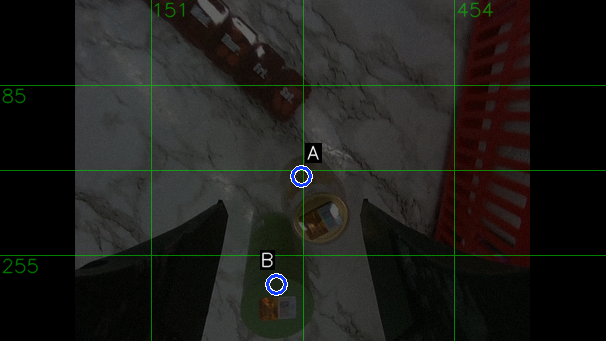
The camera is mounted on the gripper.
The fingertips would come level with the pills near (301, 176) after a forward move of 5.1 centimeters.
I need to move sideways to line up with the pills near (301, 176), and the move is 0.4 centimeters to the right.
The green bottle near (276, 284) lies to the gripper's left.
